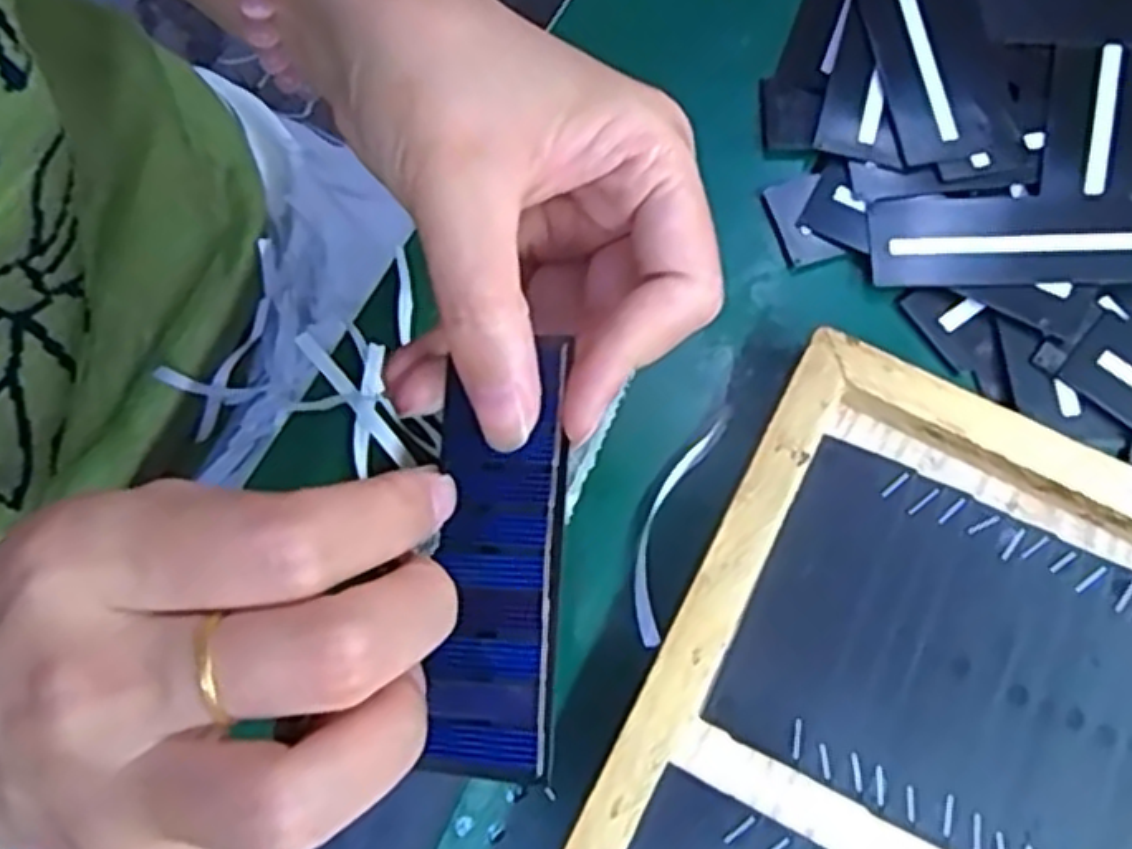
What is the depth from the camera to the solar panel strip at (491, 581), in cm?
20.9
